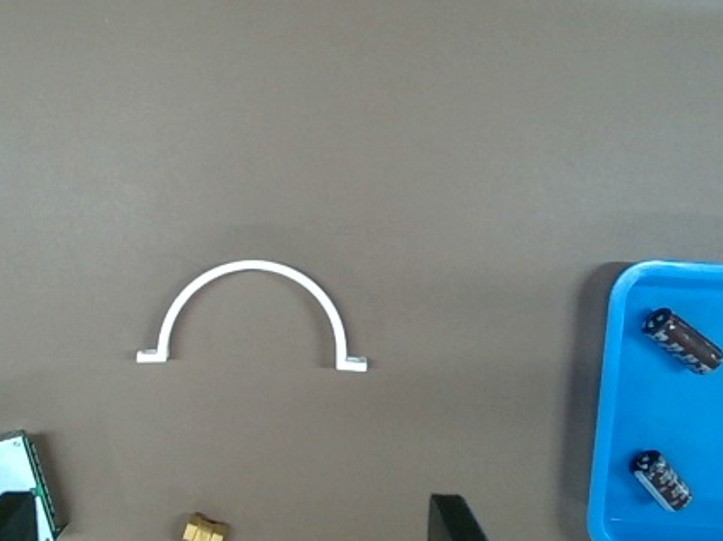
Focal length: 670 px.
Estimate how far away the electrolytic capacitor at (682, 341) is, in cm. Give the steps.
True size ~ 6.9 cm
Edge pixels: (650, 315), (715, 368)
Size in the image = sqrt((715 - 650)**2 + (368 - 315)**2) = 84 px
Distance from the camera = focal length * true size / size in the image = 670 * 6.9 / 84 = 55.0 cm
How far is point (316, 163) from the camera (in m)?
0.58
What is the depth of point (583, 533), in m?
0.60
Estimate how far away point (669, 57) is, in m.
0.58
